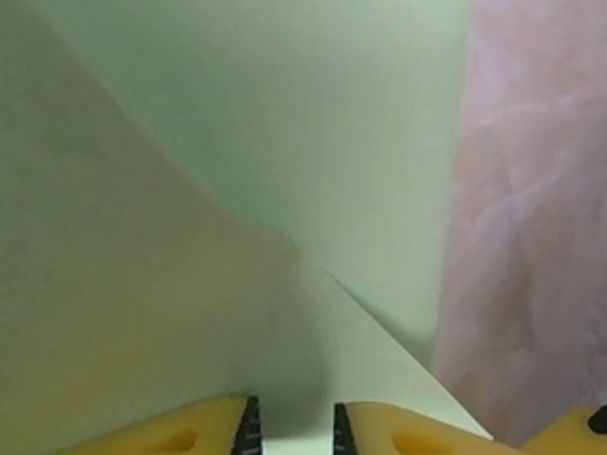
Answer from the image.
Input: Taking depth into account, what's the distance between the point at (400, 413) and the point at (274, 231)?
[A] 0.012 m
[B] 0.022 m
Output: [B] 0.022 m
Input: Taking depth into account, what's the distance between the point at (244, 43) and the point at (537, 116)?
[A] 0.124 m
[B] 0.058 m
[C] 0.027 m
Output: [B] 0.058 m
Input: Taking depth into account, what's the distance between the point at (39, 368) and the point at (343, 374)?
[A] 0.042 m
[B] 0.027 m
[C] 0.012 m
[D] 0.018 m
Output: [A] 0.042 m
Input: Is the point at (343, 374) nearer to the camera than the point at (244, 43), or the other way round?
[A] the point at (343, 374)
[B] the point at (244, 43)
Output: [B] the point at (244, 43)
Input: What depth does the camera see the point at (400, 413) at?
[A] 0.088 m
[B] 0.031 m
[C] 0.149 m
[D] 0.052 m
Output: [A] 0.088 m
